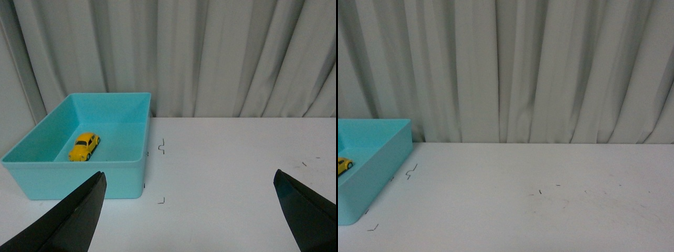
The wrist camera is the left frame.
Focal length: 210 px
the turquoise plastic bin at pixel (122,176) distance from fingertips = 0.290 m
